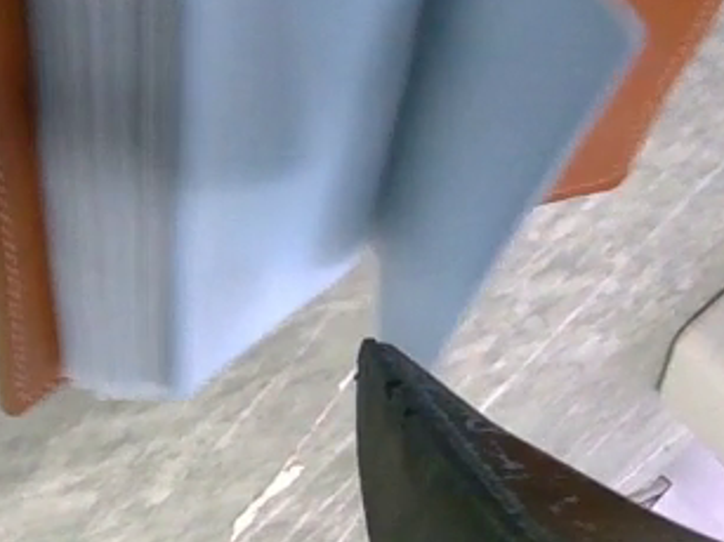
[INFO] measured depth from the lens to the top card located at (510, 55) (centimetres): 15.3
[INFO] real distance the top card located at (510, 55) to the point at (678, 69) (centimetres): 7.9
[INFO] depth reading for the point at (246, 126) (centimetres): 14.3
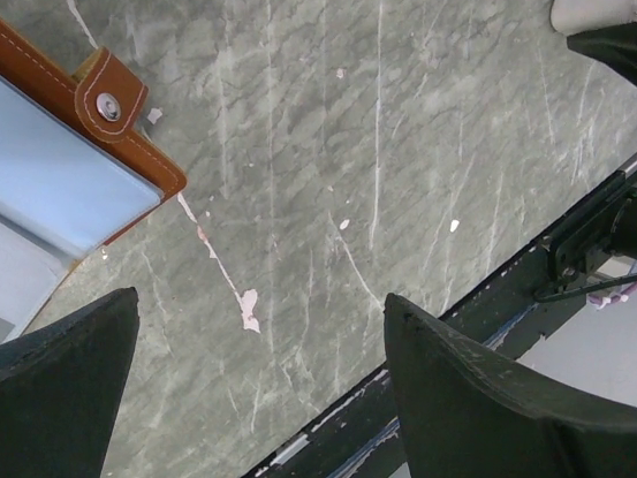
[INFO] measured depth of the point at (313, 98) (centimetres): 28.6
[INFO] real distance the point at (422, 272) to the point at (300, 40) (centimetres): 20.1
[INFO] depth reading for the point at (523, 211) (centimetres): 43.6
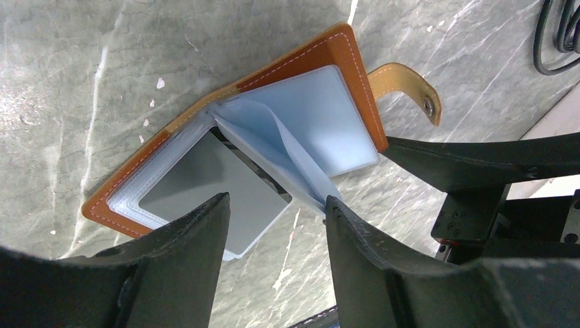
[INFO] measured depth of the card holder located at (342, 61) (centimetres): 13.4
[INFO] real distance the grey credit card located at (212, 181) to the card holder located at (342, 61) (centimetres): 9.0
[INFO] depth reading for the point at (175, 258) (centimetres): 7.9
